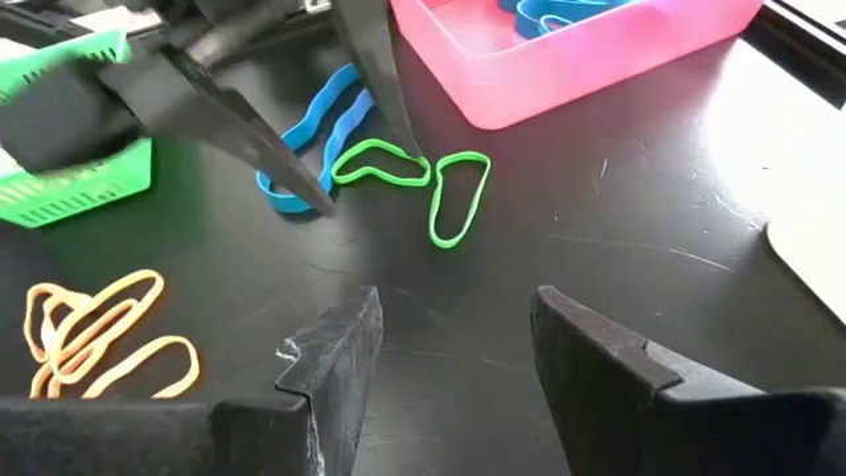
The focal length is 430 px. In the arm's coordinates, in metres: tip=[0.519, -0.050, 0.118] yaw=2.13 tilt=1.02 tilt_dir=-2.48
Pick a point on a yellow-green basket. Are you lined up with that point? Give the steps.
Yellow-green basket: at (48, 197)
Spot straight below the gripper: (481, 423)
Error right in the image ≈ -0.279 m
Error up in the image ≈ 0.143 m
Image right, in the arm's axes = (cos(yaw), sin(yaw)) = (cos(2.13), sin(2.13)) = (-0.531, 0.848)
Image up, in the arm's axes = (-sin(yaw), cos(yaw)) = (-0.848, -0.531)
Move = error right · image right + error up · image up = -0.279 · (-0.531, 0.848) + 0.143 · (-0.848, -0.531) = (0.027, -0.313) m
Target = tip + move = (0.519, -0.050) + (0.027, -0.313) = (0.546, -0.363) m
Length of the move = √(0.027² + (-0.313)²) = 0.314 m
Lined up (within 0.02 m)? 0.314 ≥ 0.02, so no
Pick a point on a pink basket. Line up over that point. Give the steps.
Pink basket: at (506, 74)
Spot straight below the gripper: (481, 423)
Error right in the image ≈ 0.032 m
Error up in the image ≈ 0.184 m
Image right, in the arm's axes = (cos(yaw), sin(yaw)) = (cos(2.13), sin(2.13)) = (-0.531, 0.848)
Image up, in the arm's axes = (-sin(yaw), cos(yaw)) = (-0.848, -0.531)
Move = error right · image right + error up · image up = 0.032 · (-0.531, 0.848) + 0.184 · (-0.848, -0.531) = (-0.173, -0.071) m
Target = tip + move = (0.519, -0.050) + (-0.173, -0.071) = (0.346, -0.121) m
Length of the move = √((-0.173)² + (-0.071)²) = 0.187 m
Lined up already (within 0.02 m)? 0.187 ≥ 0.02, so no
